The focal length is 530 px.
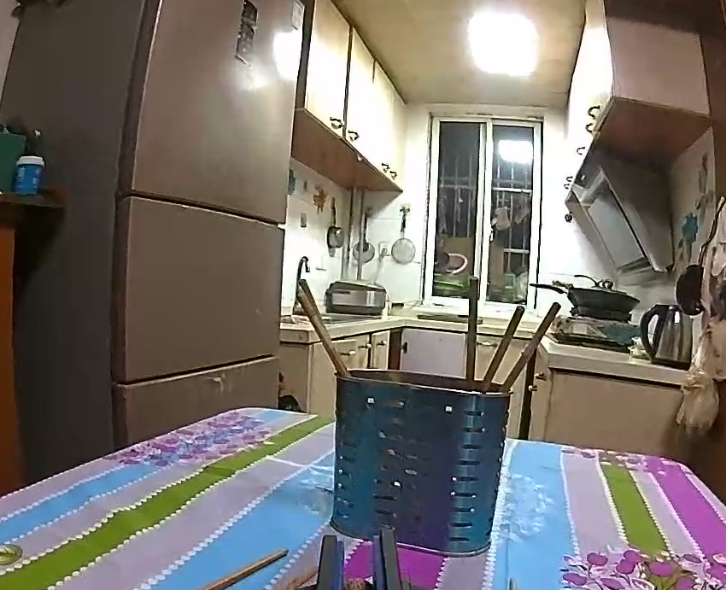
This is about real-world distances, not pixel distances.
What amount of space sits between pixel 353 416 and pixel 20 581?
0.30 meters

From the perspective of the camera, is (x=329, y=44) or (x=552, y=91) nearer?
(x=329, y=44)

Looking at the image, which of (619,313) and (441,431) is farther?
(619,313)

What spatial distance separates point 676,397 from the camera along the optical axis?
142.8cm

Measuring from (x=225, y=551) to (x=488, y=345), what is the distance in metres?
2.79

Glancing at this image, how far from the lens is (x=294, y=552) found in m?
0.38

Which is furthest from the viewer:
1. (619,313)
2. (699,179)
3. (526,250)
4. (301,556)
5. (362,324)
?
(526,250)

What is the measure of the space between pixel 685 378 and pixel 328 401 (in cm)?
126.2

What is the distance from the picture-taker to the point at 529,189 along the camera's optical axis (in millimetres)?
3522

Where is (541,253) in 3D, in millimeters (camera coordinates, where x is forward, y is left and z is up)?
(3427, -1192, 317)

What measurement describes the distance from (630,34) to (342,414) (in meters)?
1.75

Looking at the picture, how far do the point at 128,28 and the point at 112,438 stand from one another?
2.743 ft

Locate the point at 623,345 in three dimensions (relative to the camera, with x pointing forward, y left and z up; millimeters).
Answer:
(1979, -1073, -164)

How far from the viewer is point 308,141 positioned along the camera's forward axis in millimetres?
2475

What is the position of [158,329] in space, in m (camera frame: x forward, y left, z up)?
(0.959, 0.391, -0.054)

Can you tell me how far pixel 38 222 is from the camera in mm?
997

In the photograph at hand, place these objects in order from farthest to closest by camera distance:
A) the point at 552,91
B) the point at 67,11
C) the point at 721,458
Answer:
the point at 552,91 > the point at 721,458 > the point at 67,11

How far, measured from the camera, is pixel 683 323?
154.3cm

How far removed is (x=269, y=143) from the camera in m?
1.29

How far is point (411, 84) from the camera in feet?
10.70

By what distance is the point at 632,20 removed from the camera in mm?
1489

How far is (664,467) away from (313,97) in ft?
6.23
